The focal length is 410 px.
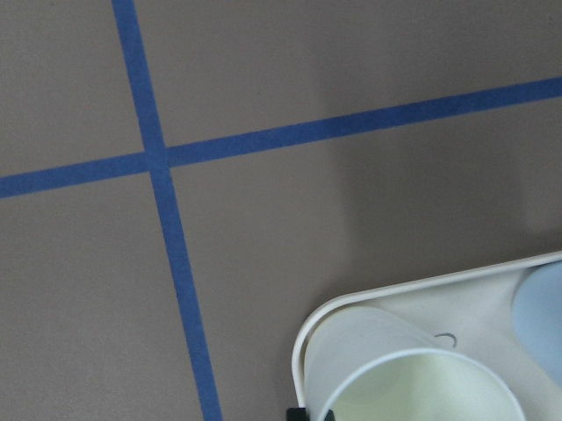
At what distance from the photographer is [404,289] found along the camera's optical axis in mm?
208

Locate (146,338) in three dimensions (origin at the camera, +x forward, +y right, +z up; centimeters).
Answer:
(21.0, -7.0, -6.5)

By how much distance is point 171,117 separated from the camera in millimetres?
197

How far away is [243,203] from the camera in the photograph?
0.20 m

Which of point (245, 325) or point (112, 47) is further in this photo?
point (245, 325)

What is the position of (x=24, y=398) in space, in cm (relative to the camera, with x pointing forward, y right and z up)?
(21.0, -13.4, -9.7)

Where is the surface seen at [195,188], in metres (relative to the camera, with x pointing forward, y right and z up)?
(0.202, -0.043, 0.012)

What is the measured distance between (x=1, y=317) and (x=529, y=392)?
0.28 m

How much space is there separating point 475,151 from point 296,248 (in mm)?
104

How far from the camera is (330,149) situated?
0.20 meters

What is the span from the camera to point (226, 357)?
0.701ft

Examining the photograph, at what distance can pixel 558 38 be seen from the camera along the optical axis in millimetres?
203

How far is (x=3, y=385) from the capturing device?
8.22 inches

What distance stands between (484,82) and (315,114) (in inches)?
3.40

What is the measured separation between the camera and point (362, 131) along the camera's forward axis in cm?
20.3

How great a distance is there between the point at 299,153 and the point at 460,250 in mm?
99

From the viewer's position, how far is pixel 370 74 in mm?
200

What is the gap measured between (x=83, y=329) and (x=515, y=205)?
23.2 cm
